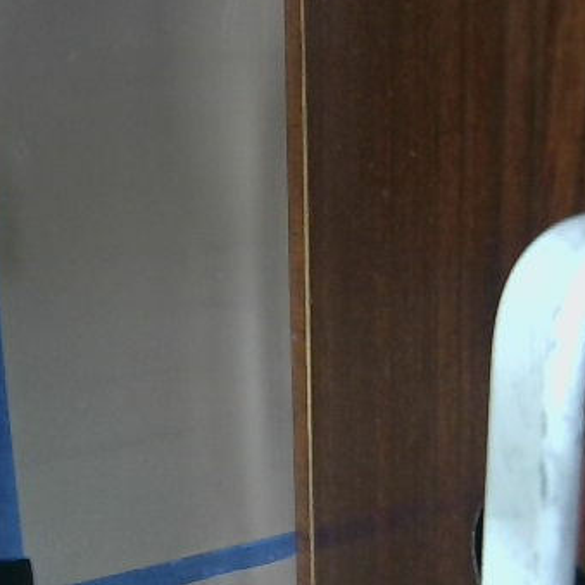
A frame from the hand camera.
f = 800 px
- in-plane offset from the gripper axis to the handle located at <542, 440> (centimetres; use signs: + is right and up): (3.7, 3.9)
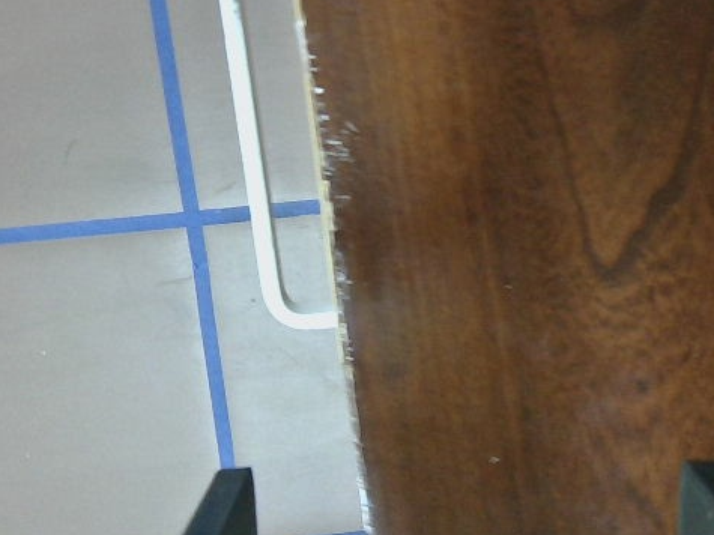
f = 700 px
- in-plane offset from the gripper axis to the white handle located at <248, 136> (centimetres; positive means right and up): (-11.7, 8.4)
